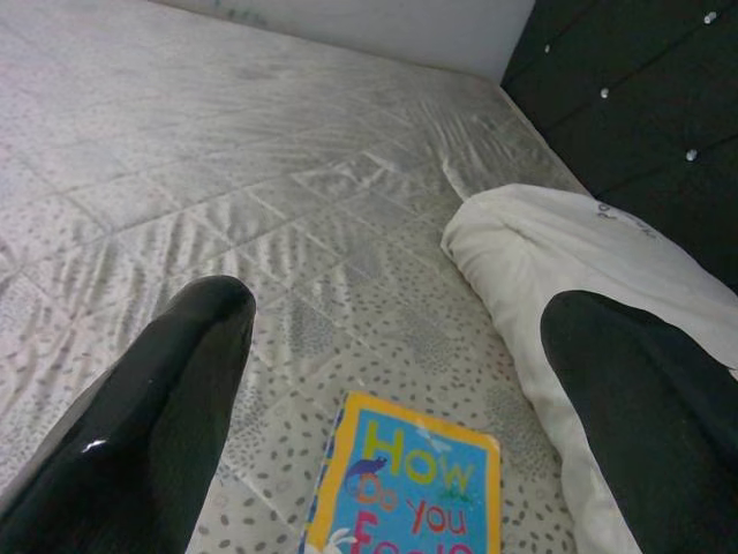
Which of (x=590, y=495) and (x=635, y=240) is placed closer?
(x=590, y=495)

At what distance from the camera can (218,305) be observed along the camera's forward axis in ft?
0.28

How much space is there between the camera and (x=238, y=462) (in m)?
0.41

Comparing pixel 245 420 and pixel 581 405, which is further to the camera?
pixel 245 420

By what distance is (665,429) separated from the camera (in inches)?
2.62

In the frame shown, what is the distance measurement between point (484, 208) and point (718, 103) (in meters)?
0.47

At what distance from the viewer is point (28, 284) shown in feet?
1.60

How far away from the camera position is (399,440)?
47.2 centimetres

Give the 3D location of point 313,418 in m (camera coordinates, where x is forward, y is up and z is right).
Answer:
(0.467, -0.145, -0.060)

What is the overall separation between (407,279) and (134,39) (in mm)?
804

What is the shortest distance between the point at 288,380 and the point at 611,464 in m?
0.43

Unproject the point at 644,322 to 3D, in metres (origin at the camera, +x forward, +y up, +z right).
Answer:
(0.080, -0.008, 0.047)

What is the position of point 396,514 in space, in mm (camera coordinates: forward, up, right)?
(418, -217, 22)

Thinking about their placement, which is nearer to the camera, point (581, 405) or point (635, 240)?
point (581, 405)

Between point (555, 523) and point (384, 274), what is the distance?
1.172 feet

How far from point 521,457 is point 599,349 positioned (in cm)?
47.3

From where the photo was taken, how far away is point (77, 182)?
0.62m

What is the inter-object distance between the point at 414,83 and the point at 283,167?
24.16 inches

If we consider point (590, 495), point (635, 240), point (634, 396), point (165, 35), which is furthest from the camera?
point (165, 35)

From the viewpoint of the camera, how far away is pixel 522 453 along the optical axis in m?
0.51

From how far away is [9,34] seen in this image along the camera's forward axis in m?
0.85

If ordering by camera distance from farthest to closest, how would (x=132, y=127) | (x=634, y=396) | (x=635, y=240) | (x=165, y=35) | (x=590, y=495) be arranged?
1. (x=165, y=35)
2. (x=132, y=127)
3. (x=635, y=240)
4. (x=590, y=495)
5. (x=634, y=396)

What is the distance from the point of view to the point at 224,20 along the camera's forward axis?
1.19 meters
